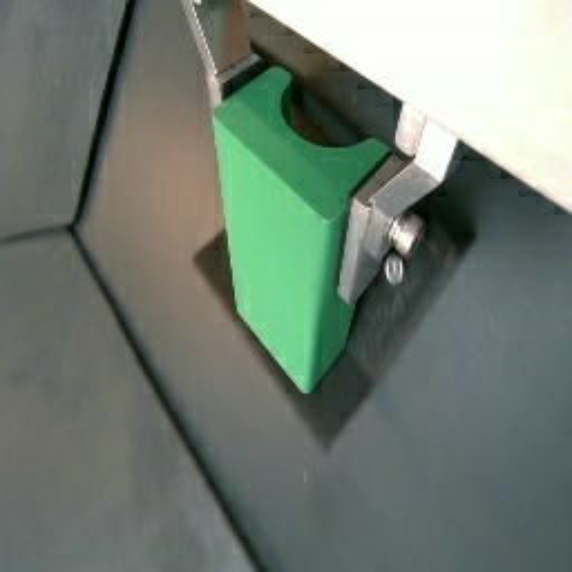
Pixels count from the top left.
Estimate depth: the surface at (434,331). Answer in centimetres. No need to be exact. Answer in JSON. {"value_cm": 18}
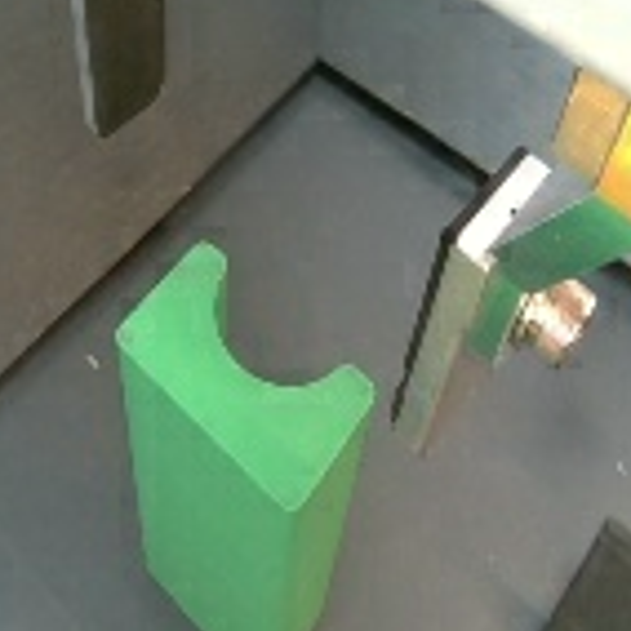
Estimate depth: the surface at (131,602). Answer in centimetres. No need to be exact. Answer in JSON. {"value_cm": 24}
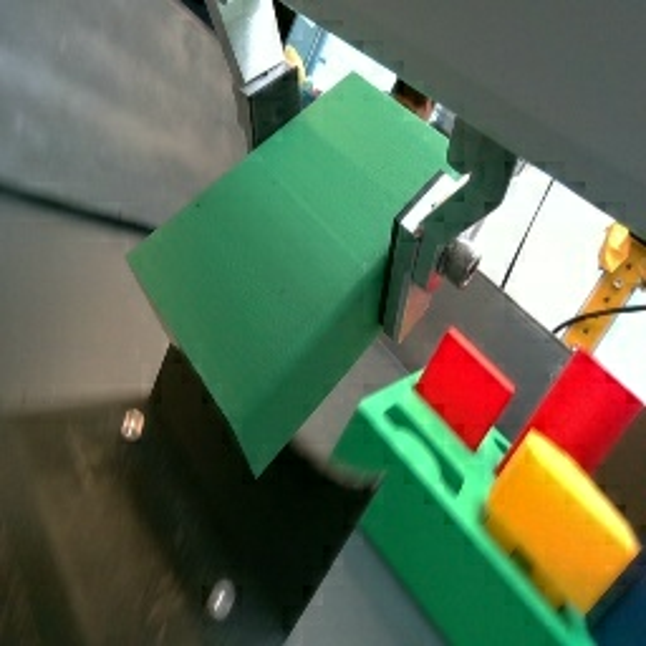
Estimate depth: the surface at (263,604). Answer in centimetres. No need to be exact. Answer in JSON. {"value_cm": 17}
